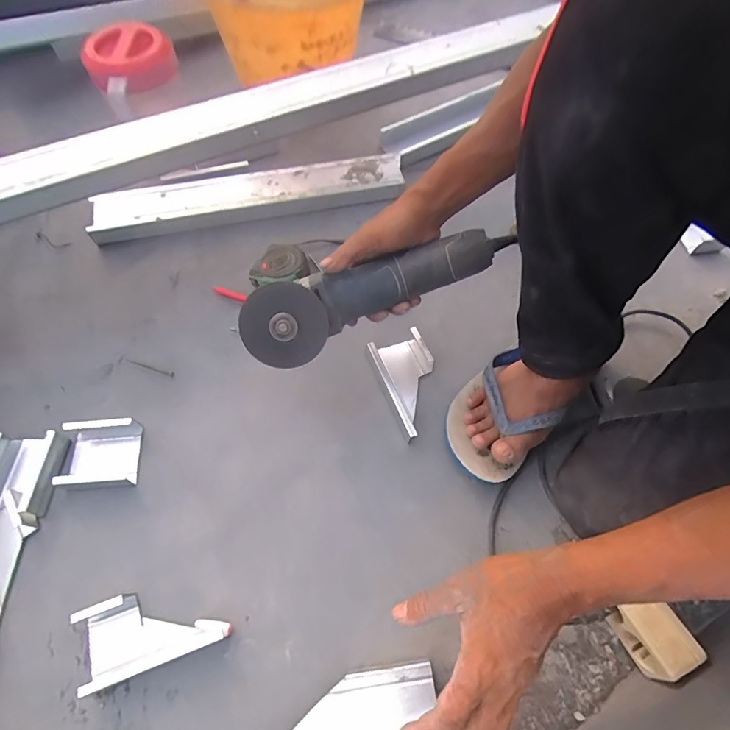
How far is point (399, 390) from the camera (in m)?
0.565
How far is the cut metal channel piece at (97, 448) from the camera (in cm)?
52.8
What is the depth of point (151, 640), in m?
0.428
